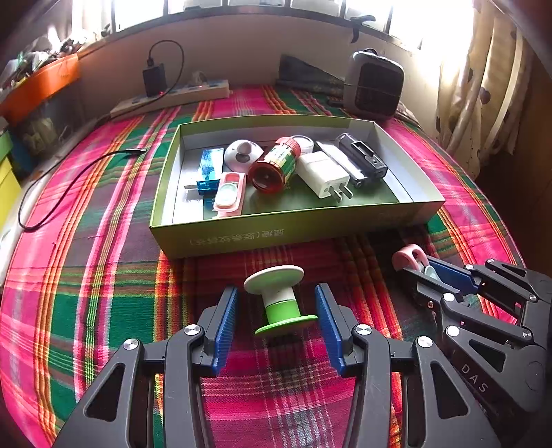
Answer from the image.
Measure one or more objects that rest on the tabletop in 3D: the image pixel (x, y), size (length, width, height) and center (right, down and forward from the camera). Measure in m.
1. green and white spool: [275, 284]; [0.032, 0.031, 0.031]; [0.001, 0.045, 0.108] m

